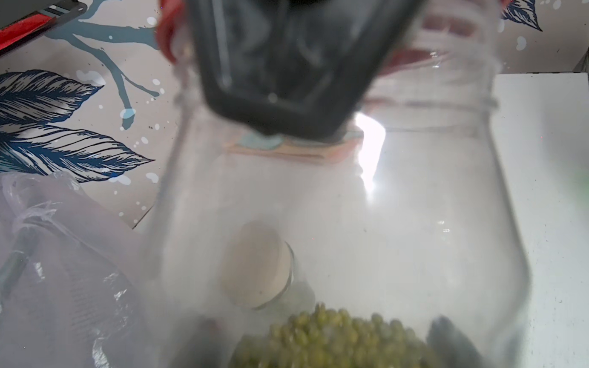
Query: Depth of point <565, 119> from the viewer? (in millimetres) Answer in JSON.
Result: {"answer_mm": 402}
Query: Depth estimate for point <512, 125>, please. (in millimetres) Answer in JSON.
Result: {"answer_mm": 428}
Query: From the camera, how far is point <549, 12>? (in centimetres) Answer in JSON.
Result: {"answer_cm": 47.1}
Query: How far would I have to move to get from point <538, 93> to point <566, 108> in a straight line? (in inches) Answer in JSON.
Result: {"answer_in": 2.1}
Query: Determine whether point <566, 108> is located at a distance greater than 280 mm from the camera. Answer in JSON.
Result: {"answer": true}
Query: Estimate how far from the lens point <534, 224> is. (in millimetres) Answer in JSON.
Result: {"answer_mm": 332}
